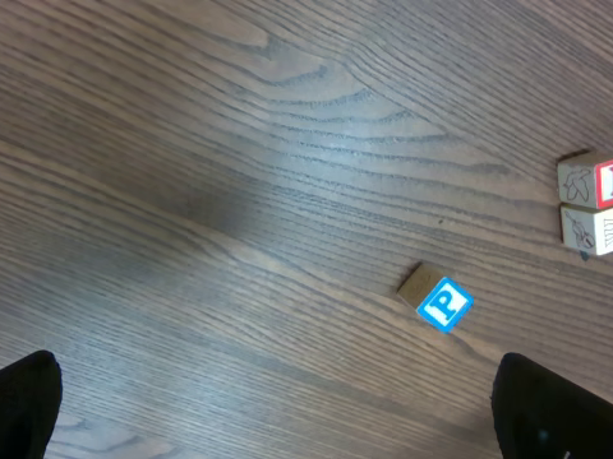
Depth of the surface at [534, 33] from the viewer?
28.3 cm.
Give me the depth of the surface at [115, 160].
24.1 cm.
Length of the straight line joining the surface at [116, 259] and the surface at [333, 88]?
17.5 cm.
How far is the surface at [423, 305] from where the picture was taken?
27.5 cm.
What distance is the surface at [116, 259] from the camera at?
25.5 cm.
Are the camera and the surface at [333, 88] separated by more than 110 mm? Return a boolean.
True
